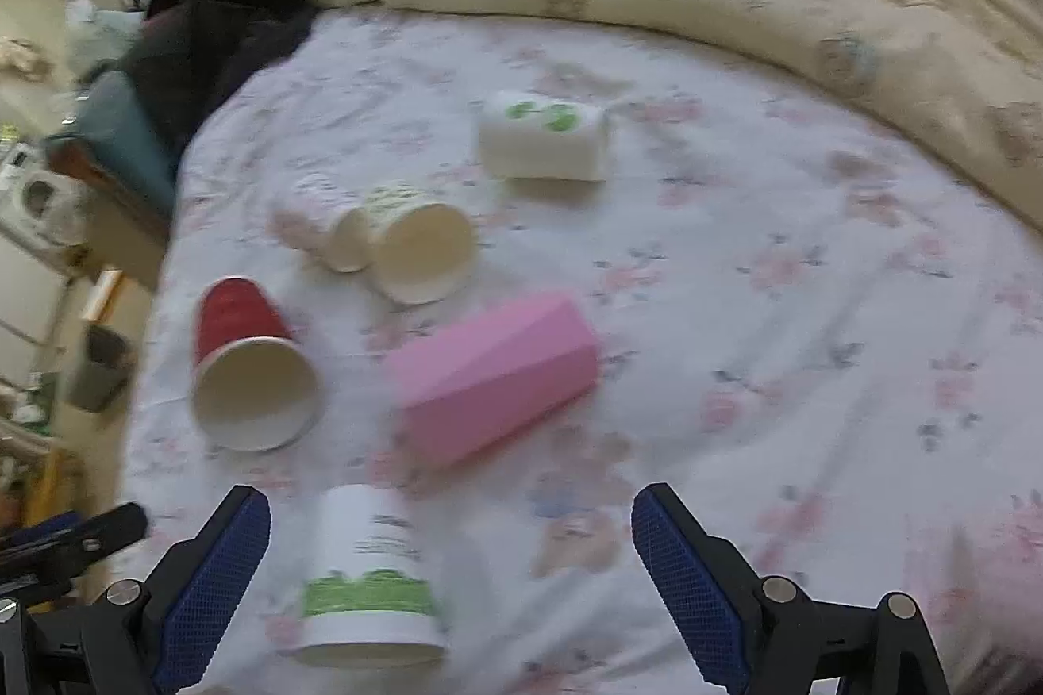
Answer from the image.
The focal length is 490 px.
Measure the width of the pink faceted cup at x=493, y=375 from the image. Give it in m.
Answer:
about 0.063 m
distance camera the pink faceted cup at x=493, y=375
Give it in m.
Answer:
about 0.219 m
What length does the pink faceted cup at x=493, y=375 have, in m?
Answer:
about 0.100 m
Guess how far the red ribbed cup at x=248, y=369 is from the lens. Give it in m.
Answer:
about 0.281 m
